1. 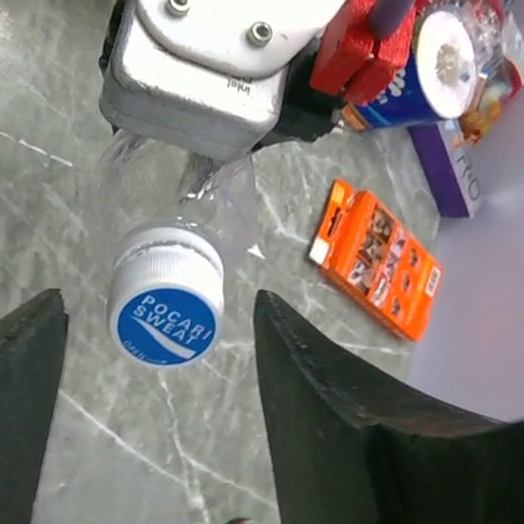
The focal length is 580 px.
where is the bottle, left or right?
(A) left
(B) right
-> A
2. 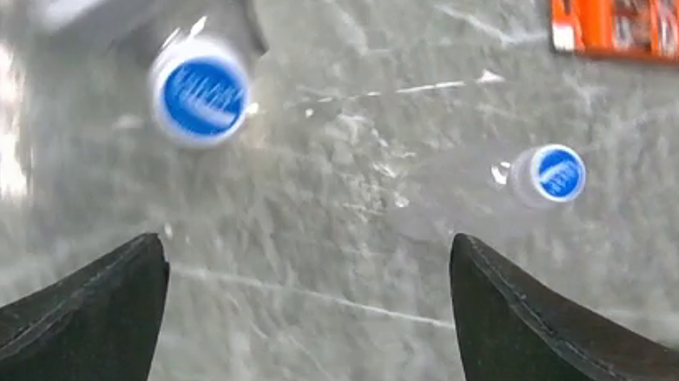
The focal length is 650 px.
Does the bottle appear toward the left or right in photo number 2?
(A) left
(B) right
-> B
